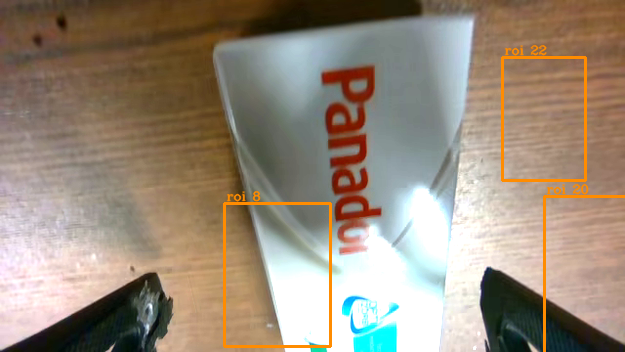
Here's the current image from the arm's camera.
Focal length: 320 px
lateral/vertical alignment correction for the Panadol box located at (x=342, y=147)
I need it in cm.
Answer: right: 0.7 cm; up: 4.7 cm
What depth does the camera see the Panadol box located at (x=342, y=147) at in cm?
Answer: about 7.1 cm
